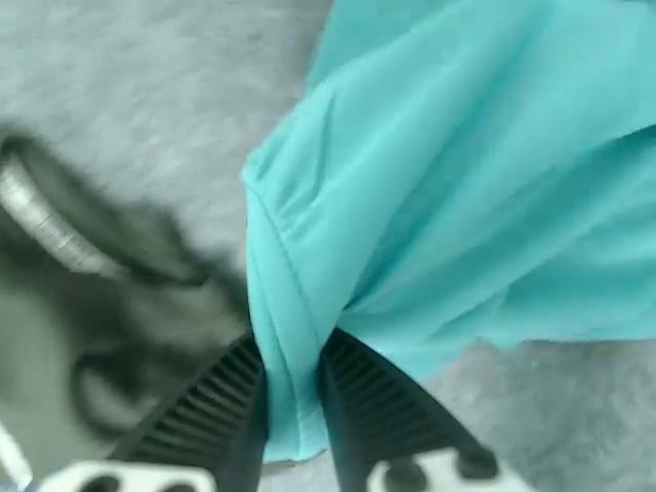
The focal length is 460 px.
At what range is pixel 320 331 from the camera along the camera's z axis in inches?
4.93

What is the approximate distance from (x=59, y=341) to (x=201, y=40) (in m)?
0.14

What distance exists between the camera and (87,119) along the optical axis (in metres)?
0.22

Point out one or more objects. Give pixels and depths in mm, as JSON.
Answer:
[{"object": "dark garment", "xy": [98, 273], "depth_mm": 206}, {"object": "teal shirt", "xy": [461, 174], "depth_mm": 137}]

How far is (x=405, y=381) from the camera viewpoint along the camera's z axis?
10.0cm

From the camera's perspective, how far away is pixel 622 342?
22.6 cm

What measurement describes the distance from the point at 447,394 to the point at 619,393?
0.277 feet

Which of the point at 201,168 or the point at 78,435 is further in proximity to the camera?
the point at 201,168

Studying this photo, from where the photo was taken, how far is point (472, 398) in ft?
0.79

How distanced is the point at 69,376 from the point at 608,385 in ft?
0.81

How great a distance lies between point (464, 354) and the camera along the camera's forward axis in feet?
0.77

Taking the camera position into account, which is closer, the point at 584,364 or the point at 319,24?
the point at 319,24

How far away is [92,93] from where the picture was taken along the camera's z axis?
22.0 centimetres

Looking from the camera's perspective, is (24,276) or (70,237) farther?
(70,237)

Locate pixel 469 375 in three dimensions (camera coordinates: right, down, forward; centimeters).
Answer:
(7.4, 6.5, 23.7)

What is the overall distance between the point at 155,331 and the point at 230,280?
4.4cm

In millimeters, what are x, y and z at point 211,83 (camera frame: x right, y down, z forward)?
(-53, -76, 214)

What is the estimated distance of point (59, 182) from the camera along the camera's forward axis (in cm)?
21.6
